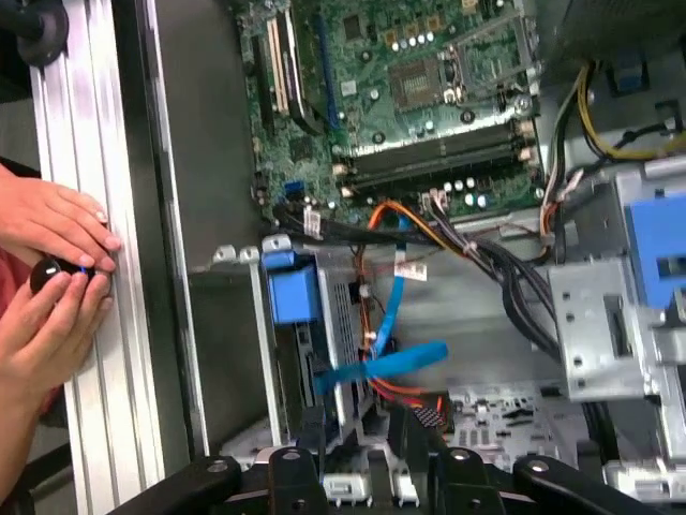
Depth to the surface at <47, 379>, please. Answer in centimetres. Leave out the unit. 45.6
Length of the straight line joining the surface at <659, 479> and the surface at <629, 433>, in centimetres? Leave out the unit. 4.0
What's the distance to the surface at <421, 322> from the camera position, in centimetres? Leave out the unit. 37.4
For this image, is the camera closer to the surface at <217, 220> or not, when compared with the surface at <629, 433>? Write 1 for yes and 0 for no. 0
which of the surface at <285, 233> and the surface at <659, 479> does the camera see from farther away surface at <285, 233>
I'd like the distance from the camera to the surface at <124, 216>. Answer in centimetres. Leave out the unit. 47.6
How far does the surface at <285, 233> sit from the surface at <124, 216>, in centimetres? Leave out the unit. 24.8
